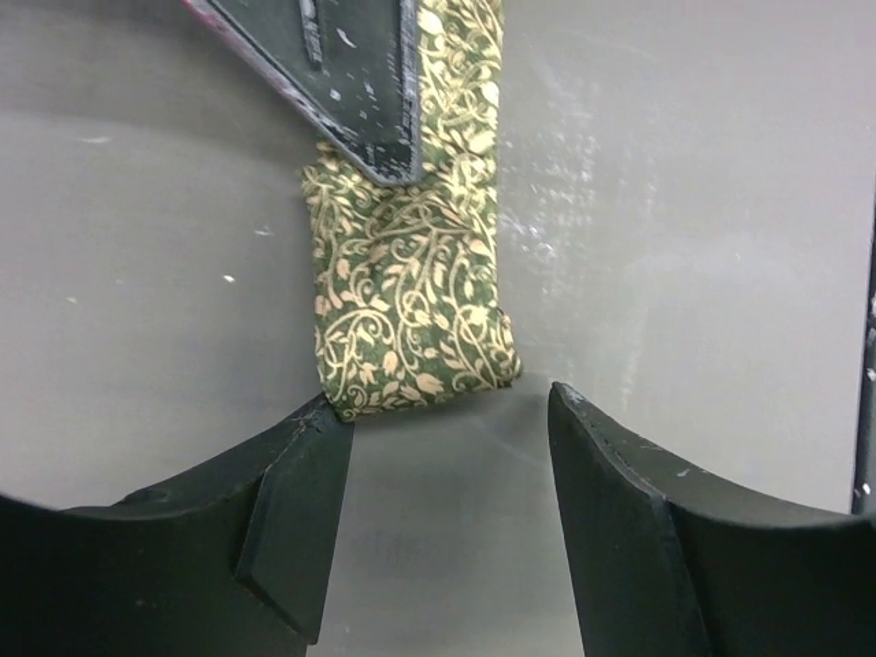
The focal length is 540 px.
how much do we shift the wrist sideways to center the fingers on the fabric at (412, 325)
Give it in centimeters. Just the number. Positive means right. -0.9
